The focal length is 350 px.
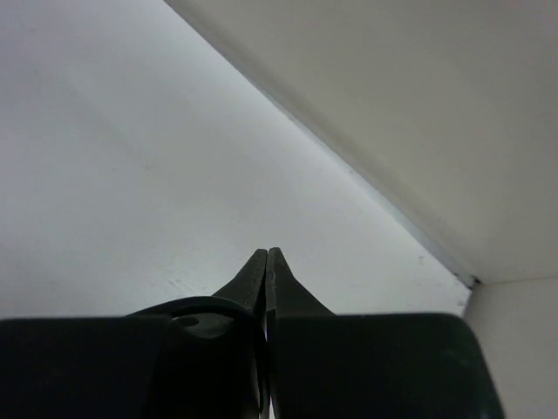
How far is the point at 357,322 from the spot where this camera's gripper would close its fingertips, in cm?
11.7

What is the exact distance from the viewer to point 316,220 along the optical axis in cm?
49.6

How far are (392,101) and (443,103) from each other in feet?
0.203

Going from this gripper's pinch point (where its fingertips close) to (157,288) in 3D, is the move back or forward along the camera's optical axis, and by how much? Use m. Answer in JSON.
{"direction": "forward", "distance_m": 0.241}

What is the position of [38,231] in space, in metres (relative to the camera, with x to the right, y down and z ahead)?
(-0.257, 0.021, 0.362)

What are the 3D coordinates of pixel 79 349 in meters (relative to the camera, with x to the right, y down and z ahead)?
(-0.019, 0.013, 0.032)

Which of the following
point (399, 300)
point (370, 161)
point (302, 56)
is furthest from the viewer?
point (370, 161)

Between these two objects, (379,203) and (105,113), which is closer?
(105,113)

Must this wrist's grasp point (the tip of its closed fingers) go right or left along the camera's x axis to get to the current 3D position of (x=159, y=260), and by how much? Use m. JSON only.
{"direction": "left", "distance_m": 0.135}

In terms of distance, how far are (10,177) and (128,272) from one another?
16.1cm

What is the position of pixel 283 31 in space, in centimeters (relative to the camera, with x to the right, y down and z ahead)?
(0.4, -23.9, 45.5)

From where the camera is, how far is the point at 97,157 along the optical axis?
0.406 m

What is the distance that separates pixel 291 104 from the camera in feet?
1.782

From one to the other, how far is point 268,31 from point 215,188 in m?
0.226

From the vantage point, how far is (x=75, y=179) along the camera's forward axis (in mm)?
390

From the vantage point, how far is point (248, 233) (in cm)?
45.0

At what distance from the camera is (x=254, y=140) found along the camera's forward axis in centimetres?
49.4

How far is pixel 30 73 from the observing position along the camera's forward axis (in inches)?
15.90

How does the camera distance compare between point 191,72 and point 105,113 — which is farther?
point 191,72

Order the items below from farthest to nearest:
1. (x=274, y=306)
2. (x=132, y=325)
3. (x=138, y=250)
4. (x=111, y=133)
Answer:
(x=111, y=133) > (x=138, y=250) > (x=274, y=306) > (x=132, y=325)

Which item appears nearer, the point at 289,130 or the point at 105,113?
the point at 105,113

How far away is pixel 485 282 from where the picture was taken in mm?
601

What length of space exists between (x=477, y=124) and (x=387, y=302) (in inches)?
10.49

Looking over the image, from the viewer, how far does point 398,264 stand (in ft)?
1.738

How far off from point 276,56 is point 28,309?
16.99 inches

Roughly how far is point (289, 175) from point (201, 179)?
0.126 meters

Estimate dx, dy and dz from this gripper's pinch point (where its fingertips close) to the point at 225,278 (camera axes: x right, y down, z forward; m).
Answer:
(-0.063, 0.063, 0.274)
